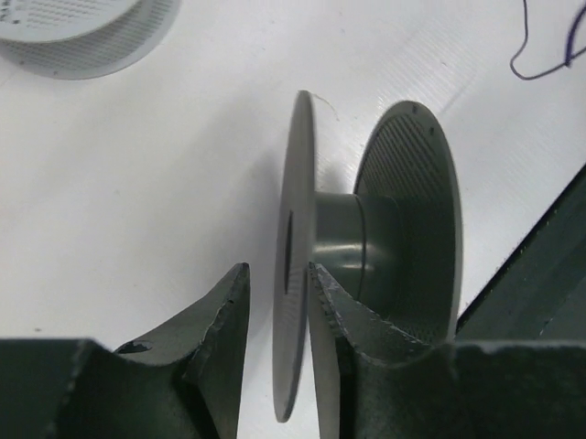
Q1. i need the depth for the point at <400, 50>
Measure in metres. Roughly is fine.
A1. 0.38 m

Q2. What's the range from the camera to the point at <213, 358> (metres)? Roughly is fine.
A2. 0.07 m

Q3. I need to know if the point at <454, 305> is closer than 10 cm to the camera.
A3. no

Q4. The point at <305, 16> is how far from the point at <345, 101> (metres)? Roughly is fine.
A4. 0.09 m

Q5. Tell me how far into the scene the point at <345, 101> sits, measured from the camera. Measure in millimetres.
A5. 371 mm

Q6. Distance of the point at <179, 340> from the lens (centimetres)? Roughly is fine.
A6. 8 cm

